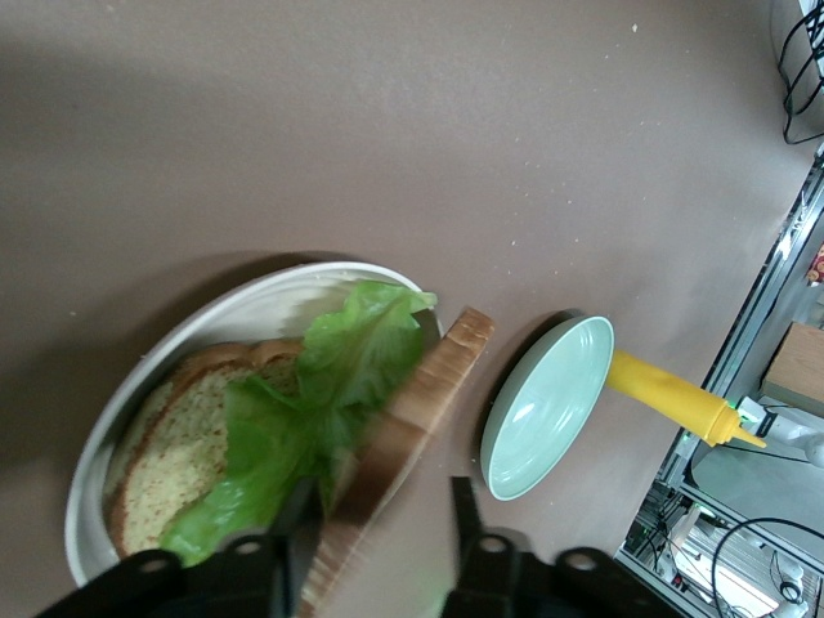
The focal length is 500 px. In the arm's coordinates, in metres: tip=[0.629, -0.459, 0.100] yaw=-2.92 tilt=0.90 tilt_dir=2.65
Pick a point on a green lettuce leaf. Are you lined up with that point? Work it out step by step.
Green lettuce leaf: pixel (322, 385)
Going straight down, the gripper lands at: (378, 496)
Error right in the image ≈ 0.027 m, ignoring height (the point only appears left of the landing spot because of the viewpoint)
Error up in the image ≈ -0.019 m, ignoring height (the point only appears above the landing spot because of the viewpoint)
Image right, in the arm's axes = (cos(yaw), sin(yaw)) = (cos(-2.92), sin(-2.92)) = (-0.976, -0.220)
Image up, in the arm's axes = (-sin(yaw), cos(yaw)) = (0.220, -0.976)
Move = error right · image right + error up · image up = 0.027 · (-0.976, -0.220) + (-0.019) · (0.220, -0.976) = (-0.031, 0.013) m
New position = tip + move = (0.629, -0.459) + (-0.031, 0.013) = (0.598, -0.446) m
Distance to move = √((-0.031)² + 0.013²) = 0.034 m
Lined up (within 0.02 m)? 0.034 ≥ 0.02, so no
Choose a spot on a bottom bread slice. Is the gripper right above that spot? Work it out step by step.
Bottom bread slice: pixel (174, 431)
Going straight down, the gripper lands at: (378, 496)
Error right in the image ≈ -0.037 m
Error up in the image ≈ -0.009 m, ignoring height (the point only appears above the landing spot because of the viewpoint)
Image right, in the arm's axes = (cos(yaw), sin(yaw)) = (cos(-2.92), sin(-2.92)) = (-0.976, -0.220)
Image up, in the arm's axes = (-sin(yaw), cos(yaw)) = (0.220, -0.976)
Move = error right · image right + error up · image up = -0.037 · (-0.976, -0.220) + (-0.009) · (0.220, -0.976) = (0.034, 0.017) m
New position = tip + move = (0.629, -0.459) + (0.034, 0.017) = (0.663, -0.442) m
Distance to move = √(0.034² + 0.017²) = 0.038 m
Lined up (within 0.02 m)? 0.038 ≥ 0.02, so no
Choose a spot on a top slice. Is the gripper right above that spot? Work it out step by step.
Top slice: pixel (413, 413)
Going straight down, the gripper lands at: (378, 496)
Error right in the image ≈ 0.022 m
Error up in the image ≈ 0.019 m
Image right, in the arm's axes = (cos(yaw), sin(yaw)) = (cos(-2.92), sin(-2.92)) = (-0.976, -0.220)
Image up, in the arm's axes = (-sin(yaw), cos(yaw)) = (0.220, -0.976)
Move = error right · image right + error up · image up = 0.022 · (-0.976, -0.220) + 0.019 · (0.220, -0.976) = (-0.017, -0.023) m
New position = tip + move = (0.629, -0.459) + (-0.017, -0.023) = (0.612, -0.482) m
Distance to move = √((-0.017)² + (-0.023)²) = 0.029 m
Lined up (within 0.02 m)? 0.029 ≥ 0.02, so no
